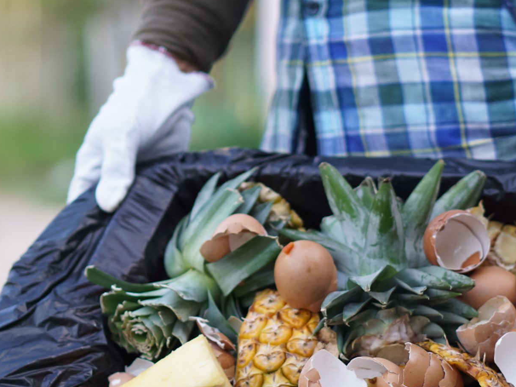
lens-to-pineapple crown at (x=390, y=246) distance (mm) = 1023
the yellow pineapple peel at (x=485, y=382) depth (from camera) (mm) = 909
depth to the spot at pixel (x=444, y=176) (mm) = 1057
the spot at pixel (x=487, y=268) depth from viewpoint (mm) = 1034
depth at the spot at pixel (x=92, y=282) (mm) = 1036
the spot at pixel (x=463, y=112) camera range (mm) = 1105
